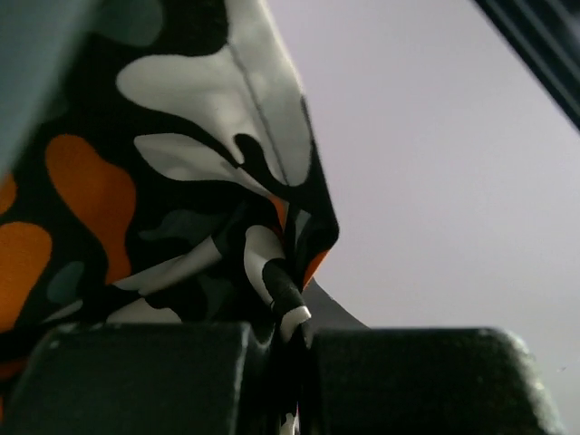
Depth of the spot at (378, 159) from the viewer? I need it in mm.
About 559 mm from the camera.
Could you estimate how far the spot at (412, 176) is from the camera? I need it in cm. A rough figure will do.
Looks like 56 cm.
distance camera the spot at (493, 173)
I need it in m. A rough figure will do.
0.55 m, roughly.
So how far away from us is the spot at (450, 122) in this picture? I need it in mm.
About 558 mm from the camera.
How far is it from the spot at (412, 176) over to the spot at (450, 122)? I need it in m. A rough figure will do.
I get 0.11 m.
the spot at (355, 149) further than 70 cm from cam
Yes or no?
no
